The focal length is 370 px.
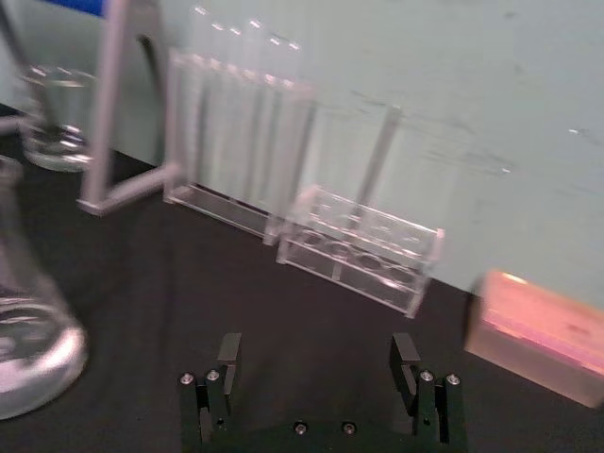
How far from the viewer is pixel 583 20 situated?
305 mm

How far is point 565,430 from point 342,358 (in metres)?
0.188

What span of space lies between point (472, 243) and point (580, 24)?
0.727 ft

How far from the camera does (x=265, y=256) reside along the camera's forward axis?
0.424 metres

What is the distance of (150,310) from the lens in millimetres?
319

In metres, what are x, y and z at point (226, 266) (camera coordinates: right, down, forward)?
(-0.077, 0.042, 0.393)

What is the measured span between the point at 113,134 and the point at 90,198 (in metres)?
0.078

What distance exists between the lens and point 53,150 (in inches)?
19.21

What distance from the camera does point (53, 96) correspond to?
454 millimetres

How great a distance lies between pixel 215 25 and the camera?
1.264 ft

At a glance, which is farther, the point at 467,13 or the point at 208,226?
the point at 208,226

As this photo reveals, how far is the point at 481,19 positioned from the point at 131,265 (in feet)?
1.316

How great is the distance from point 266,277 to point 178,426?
17.4cm

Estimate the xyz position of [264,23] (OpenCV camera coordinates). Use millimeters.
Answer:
(-40, -231, 418)

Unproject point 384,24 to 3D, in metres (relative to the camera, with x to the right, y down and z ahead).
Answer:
(0.084, -0.202, 0.367)

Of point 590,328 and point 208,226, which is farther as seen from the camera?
point 208,226

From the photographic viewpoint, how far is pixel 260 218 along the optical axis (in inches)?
19.23

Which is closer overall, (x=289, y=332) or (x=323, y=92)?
(x=289, y=332)

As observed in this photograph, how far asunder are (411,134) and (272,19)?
7.94 inches

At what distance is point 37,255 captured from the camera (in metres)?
0.350

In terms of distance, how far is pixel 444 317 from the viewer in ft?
1.287
